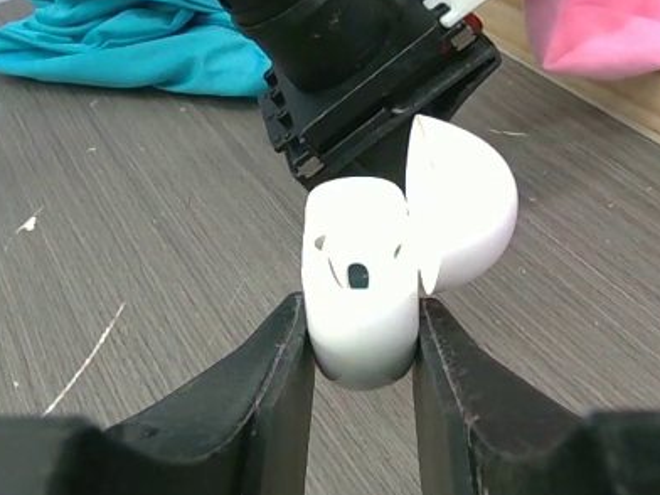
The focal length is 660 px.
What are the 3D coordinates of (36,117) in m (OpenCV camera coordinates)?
(-0.205, -0.092, 0.472)

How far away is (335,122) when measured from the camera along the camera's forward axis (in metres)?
0.262

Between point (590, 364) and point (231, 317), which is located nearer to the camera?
point (590, 364)

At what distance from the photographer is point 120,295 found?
0.349 meters

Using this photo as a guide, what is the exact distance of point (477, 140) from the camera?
122mm

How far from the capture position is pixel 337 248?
0.119m

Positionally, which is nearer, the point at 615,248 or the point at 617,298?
the point at 617,298

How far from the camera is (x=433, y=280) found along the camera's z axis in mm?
108

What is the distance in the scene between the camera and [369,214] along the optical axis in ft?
0.415

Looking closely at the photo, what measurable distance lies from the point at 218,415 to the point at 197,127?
15.00 inches

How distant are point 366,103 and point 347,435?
137mm

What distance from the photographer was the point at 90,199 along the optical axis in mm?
405

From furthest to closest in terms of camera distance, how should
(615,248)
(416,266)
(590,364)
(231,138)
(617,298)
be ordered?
(231,138)
(615,248)
(617,298)
(590,364)
(416,266)

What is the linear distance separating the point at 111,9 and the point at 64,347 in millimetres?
277

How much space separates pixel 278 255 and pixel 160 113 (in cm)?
16.5

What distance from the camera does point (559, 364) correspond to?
291 millimetres

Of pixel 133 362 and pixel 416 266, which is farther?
pixel 133 362

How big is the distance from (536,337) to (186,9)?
341mm

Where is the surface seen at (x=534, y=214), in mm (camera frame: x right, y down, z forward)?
(112, -18, 355)

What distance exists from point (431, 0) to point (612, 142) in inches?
7.32

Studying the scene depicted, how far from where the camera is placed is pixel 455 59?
0.266 meters

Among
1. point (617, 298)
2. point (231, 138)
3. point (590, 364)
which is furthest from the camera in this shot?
point (231, 138)

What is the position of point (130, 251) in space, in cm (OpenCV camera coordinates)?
(-10.9, 0.2, 37.0)
